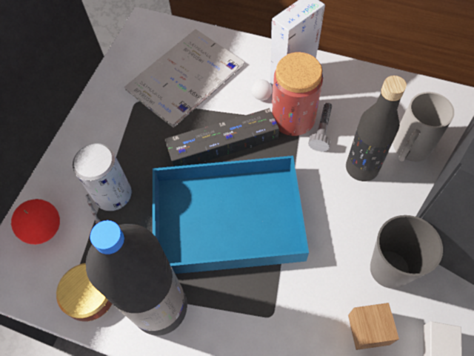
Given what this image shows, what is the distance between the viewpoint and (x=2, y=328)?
1539 millimetres

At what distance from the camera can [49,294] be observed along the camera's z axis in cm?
77.9

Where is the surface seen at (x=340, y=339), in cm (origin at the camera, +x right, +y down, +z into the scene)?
(15.6, 24.3, 73.2)

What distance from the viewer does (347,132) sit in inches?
35.56

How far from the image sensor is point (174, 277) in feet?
2.111

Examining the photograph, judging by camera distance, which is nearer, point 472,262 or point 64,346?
point 472,262

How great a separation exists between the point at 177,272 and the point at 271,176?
0.234 m

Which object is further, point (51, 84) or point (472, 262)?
point (51, 84)

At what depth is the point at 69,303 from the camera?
2.410ft

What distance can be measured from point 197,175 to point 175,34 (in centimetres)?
35.2

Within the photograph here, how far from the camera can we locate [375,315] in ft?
2.284

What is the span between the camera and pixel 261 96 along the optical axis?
3.007 ft

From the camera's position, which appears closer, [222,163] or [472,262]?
[472,262]

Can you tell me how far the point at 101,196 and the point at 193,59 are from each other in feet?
1.171

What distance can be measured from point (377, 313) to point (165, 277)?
0.318 meters

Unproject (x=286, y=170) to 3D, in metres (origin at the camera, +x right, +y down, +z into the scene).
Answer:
(0.088, -0.014, 0.865)

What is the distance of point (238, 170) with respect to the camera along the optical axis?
85.6cm
